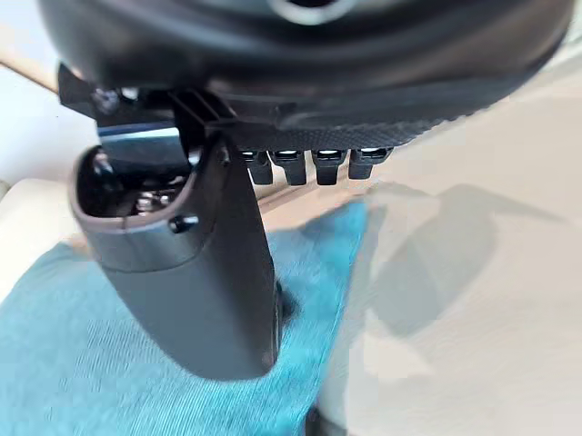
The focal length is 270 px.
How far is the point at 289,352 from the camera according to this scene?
0.131m

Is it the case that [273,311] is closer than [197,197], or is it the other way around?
[197,197]

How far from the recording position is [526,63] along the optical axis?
5.0 cm

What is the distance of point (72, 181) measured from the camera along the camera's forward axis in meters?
0.057

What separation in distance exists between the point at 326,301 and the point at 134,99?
12.5 cm

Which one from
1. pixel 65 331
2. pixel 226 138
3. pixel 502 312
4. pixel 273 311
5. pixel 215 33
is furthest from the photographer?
pixel 65 331

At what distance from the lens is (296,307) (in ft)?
0.452

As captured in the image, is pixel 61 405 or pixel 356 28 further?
pixel 61 405

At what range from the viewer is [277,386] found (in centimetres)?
12.5

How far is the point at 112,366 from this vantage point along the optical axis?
0.443ft

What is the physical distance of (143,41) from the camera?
41 mm

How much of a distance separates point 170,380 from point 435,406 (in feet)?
0.370

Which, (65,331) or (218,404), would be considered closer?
(218,404)

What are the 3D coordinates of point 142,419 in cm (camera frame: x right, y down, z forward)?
(-6.9, 8.7, 11.9)

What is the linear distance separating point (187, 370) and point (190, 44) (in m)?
0.088

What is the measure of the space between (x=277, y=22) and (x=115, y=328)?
0.524 ft

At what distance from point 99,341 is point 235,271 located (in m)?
0.129

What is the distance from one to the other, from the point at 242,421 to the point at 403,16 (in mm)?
148

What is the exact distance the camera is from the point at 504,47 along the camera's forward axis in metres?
0.047

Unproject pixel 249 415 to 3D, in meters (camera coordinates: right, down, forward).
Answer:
(-0.022, 0.086, 0.121)

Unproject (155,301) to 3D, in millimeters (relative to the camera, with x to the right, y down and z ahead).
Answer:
(-33, 18, 62)

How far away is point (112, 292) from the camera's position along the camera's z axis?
0.151m

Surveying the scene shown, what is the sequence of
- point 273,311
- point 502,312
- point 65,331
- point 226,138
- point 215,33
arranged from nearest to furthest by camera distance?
point 215,33
point 226,138
point 273,311
point 502,312
point 65,331
